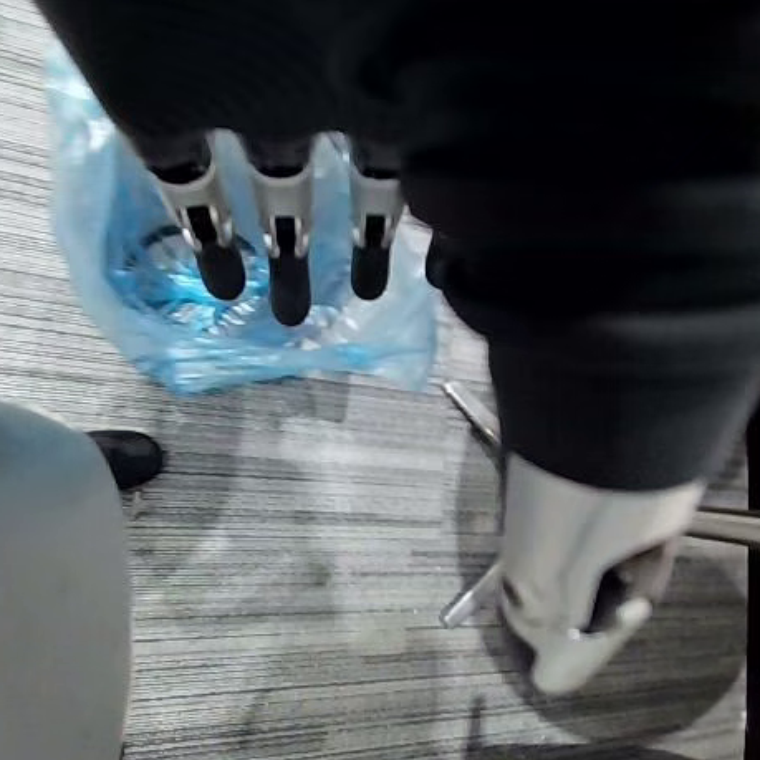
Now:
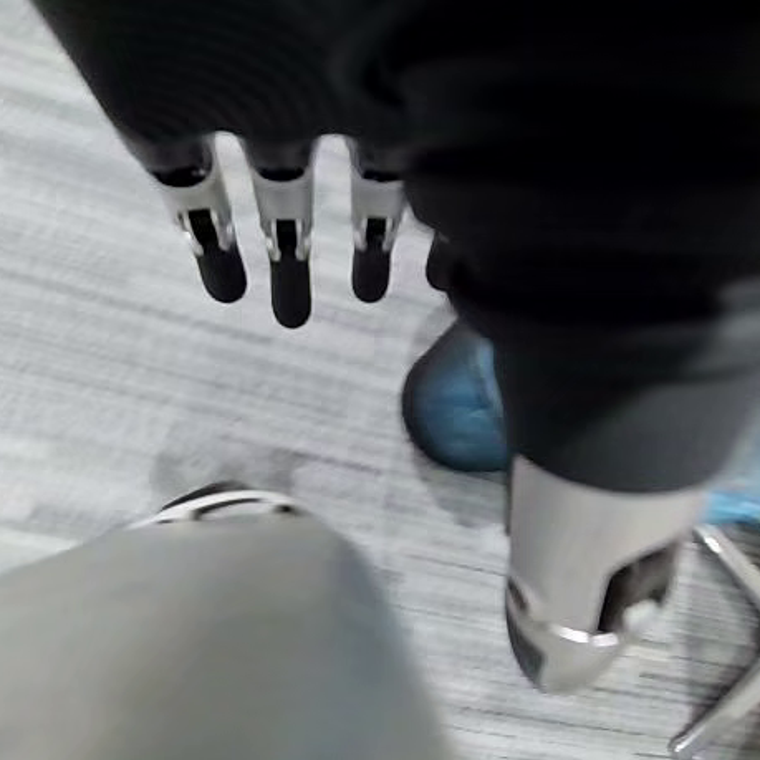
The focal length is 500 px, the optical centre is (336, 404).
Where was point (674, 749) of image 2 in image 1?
[447, 622]
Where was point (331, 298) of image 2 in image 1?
[13, 174]
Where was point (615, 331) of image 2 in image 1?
on the gripper
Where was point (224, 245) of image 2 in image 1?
on the gripper
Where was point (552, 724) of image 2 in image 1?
[318, 618]
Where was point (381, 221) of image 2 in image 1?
on the gripper
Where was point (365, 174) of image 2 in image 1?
on the gripper
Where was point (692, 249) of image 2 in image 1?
on the gripper
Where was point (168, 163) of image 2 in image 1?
on the gripper
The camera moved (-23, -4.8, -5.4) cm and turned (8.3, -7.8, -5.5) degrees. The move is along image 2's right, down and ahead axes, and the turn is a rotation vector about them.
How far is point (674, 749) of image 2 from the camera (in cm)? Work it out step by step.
Same point in image 1: (447, 622)
Lens distortion: small
Without the rotation = (447, 622) rotated by (-8.3, 7.8, 5.5) degrees = (505, 741)
Parallax in x = 505 - 674 = -169 px
Pixels from centre = 505 - 336 = 169 px
Depth = (focal length · move right - pixels from centre · move ahead) / parallax = (500 · (-23) - 169 · (-5.4)) / (-169) = (-11500 - (-912.6)) / (-169) = -10587.4 / (-169) = 62.6 cm
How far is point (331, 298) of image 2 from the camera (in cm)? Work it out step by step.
Same point in image 1: (13, 174)
Lens distortion: small
Without the rotation = (13, 174) rotated by (-8.3, 7.8, 5.5) degrees = (133, 246)
Parallax in x = 133 - 331 = -198 px
Pixels from centre = 133 - 336 = -203 px
Depth = (focal length · move right - pixels from centre · move ahead) / parallax = (500 · (-23) - (-203) · (-5.4)) / (-198) = (-11500 - 1096.2) / (-198) = -12596.2 / (-198) = 63.6 cm
